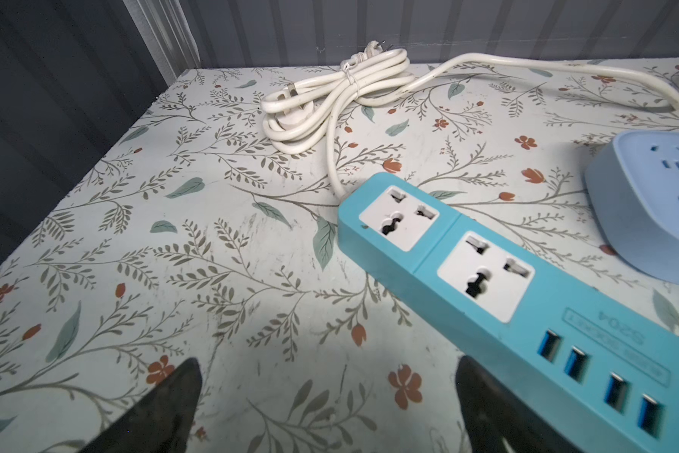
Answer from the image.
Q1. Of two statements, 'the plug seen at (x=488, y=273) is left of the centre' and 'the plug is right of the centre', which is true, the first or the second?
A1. the second

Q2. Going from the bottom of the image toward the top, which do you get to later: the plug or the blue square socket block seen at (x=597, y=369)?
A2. the plug

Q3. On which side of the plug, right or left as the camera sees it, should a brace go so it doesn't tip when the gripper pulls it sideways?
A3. left

